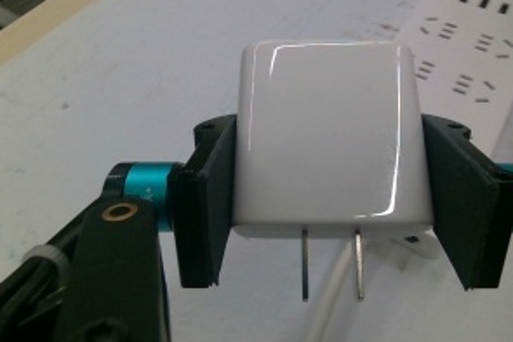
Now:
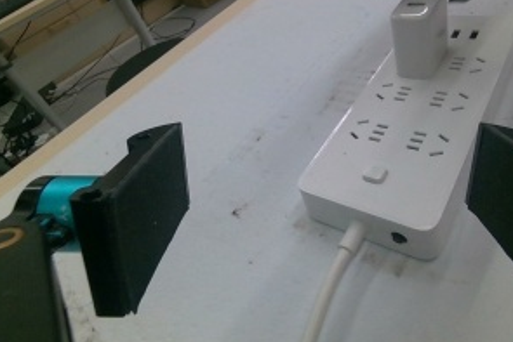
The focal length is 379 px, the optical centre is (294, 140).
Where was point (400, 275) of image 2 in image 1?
[404, 269]
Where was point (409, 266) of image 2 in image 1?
[412, 261]
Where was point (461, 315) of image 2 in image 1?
[459, 316]
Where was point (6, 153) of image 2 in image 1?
out of view
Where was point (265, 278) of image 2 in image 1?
[264, 258]
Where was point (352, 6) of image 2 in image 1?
out of view
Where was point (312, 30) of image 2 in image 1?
out of view
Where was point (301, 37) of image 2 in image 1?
out of view
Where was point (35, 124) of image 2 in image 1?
out of view
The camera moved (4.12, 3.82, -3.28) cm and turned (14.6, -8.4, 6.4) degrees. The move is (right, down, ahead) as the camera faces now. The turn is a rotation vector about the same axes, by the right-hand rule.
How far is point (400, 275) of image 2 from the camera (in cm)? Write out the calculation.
Same point in image 1: (404, 269)
Lens distortion: small
Corrected for the turn = (404, 269) rotated by (-14.6, 8.4, -6.4) degrees = (510, 383)
Shift in x = 510 - 400 = 110 px
Pixels from centre = 510 - 294 = 216 px
Depth = (focal length * move right - pixels from centre * move ahead) / shift = (379 * 4.12 - 216 * (-3.28)) / 110 = (1561.48 - (-708.48)) / 110 = 2269.96 / 110 = 20.6 cm
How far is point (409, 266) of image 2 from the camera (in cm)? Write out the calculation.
Same point in image 1: (412, 261)
Lens distortion: small
Corrected for the turn = (412, 261) rotated by (-14.6, 8.4, -6.4) degrees = (518, 372)
Shift in x = 518 - 409 = 109 px
Pixels from centre = 518 - 294 = 224 px
Depth = (focal length * move right - pixels from centre * move ahead) / shift = (379 * 4.12 - 224 * (-3.28)) / 109 = (1561.48 - (-734.72)) / 109 = 2296.2 / 109 = 21.1 cm
